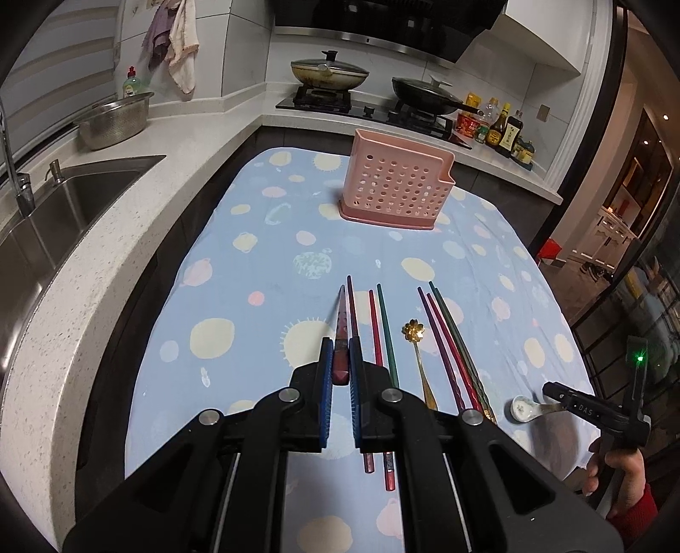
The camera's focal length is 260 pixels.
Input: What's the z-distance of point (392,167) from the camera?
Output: It's roughly 36.7 cm from the lens.
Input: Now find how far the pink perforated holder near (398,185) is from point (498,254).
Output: My estimate is 26.7 cm.
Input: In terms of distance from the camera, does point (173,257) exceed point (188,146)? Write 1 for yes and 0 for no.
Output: 0
